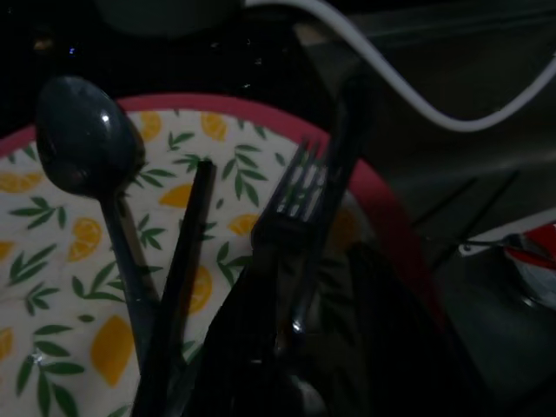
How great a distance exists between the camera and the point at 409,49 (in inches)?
12.17

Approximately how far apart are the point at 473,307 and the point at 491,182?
17.6cm

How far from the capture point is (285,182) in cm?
15.0

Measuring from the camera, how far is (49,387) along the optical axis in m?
0.111

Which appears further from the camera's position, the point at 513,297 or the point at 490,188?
the point at 490,188

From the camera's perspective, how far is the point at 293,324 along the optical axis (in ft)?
0.362

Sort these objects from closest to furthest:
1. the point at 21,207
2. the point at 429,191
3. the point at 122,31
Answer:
1. the point at 21,207
2. the point at 122,31
3. the point at 429,191

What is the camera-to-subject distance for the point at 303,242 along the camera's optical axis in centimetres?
13.2

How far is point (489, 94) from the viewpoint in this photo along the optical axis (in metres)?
0.382

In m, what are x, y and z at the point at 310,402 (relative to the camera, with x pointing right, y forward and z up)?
(0.008, 0.093, -0.052)

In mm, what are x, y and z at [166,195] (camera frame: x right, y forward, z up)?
(-50, 154, 6)

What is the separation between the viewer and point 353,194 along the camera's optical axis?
0.144 meters

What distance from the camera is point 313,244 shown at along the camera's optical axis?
0.129m

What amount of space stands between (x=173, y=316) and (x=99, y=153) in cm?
8.0

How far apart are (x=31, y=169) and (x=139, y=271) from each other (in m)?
0.078

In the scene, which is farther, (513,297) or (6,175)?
(513,297)

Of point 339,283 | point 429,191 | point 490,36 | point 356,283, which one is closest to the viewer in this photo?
point 356,283

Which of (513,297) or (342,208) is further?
(513,297)

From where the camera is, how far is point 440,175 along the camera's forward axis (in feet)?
1.449

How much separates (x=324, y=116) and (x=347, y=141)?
0.198 feet

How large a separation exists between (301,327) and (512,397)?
0.332 m

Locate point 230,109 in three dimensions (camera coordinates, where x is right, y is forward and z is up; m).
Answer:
(-0.024, 0.170, 0.049)

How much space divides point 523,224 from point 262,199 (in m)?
0.382
